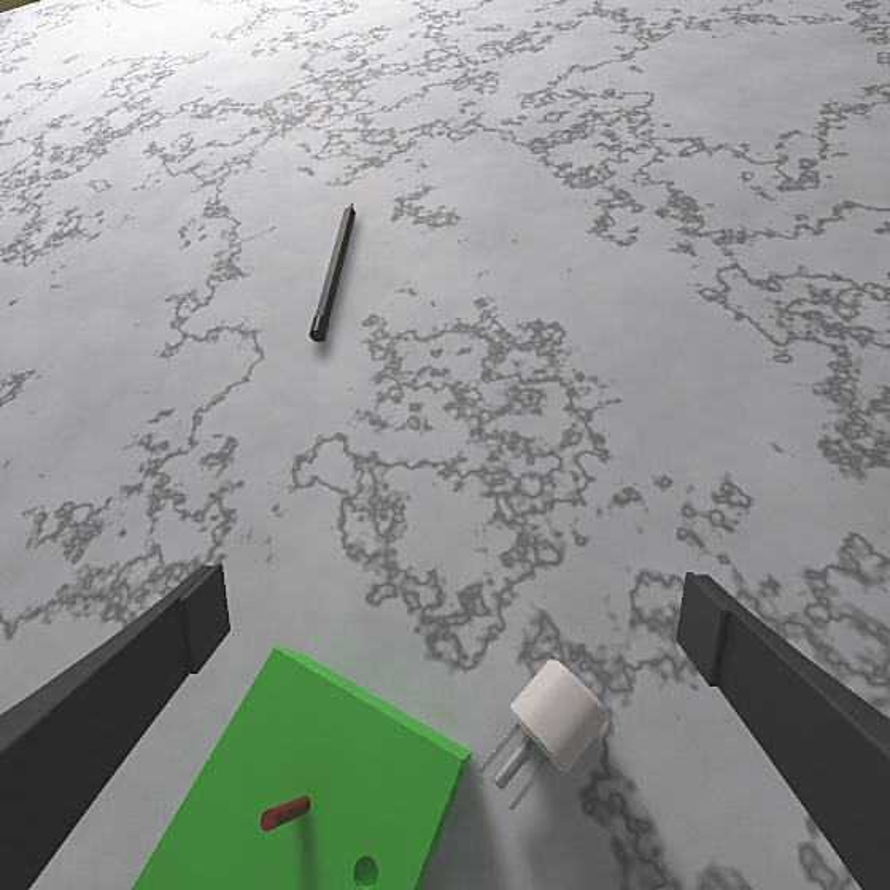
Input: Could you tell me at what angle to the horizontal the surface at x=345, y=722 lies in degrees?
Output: 0 degrees
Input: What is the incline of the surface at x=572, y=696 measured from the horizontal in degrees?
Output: 0 degrees
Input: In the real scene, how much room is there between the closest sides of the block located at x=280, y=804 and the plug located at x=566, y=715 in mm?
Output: 5 millimetres
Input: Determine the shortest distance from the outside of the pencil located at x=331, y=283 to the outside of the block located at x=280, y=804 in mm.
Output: 183 millimetres
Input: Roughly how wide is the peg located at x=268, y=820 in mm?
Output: 5 millimetres
